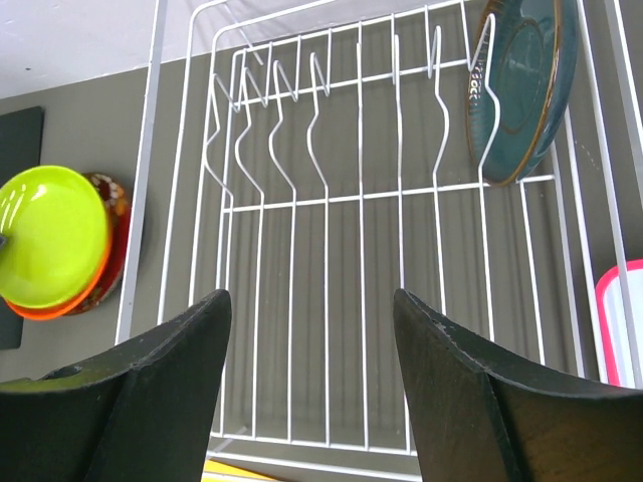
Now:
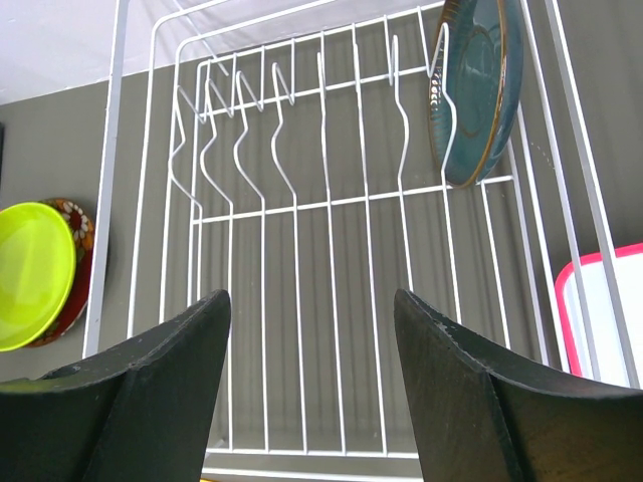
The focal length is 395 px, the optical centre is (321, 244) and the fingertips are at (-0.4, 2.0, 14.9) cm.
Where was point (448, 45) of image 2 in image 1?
[494, 37]
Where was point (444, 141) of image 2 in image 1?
[483, 137]
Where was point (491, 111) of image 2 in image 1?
[538, 108]
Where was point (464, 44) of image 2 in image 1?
[510, 37]
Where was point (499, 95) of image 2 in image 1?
[549, 91]
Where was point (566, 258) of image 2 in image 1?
[609, 262]
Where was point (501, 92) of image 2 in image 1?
[551, 88]
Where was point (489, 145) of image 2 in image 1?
[534, 142]
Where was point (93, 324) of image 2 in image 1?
[127, 307]
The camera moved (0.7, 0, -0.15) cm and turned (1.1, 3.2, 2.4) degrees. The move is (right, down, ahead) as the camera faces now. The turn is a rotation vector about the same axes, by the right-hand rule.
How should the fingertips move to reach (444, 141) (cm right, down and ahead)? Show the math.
In image 1: (483, 137)
Lens distortion: small
With the camera's turn undone = (483, 137) rotated by (-1.1, -3.2, -2.4) degrees = (453, 141)
Shift in x = 453 − 444 = 9 px, too small to triangulate
Estimated depth ≈ 30.8 cm
Right of the camera = (x − centre x) × depth ÷ focal length = (444 − 321) × 30.8 ÷ 395 = 9.6 cm
Down from the camera = (y − centre y) × depth ÷ focal length = (141 − 244) × 30.8 ÷ 395 = -8.0 cm
From the fingertips = (right, down, depth) − fingertips = (9.6, -8.0, 30.8) − (-0.4, 2.0, 14.9) = (10.0, -10.0, 15.9) cm
Is that point where the fingertips would close? no
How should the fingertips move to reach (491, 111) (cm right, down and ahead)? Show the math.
In image 1: (538, 108)
Lens distortion: small, but the shift is too small to rely on once the turn is undone
Estimated depth ≈ 23.0 cm
Right of the camera = (x − centre x) × depth ÷ focal length = (491 − 321) × 23.0 ÷ 395 = 9.9 cm
Down from the camera = (y − centre y) × depth ÷ focal length = (111 − 244) × 23.0 ÷ 395 = -7.7 cm
From the fingertips = (right, down, depth) − fingertips = (9.9, -7.7, 23.0) − (-0.4, 2.0, 14.9) = (10.3, -9.7, 8.1) cm
Is that point where the fingertips would close? no
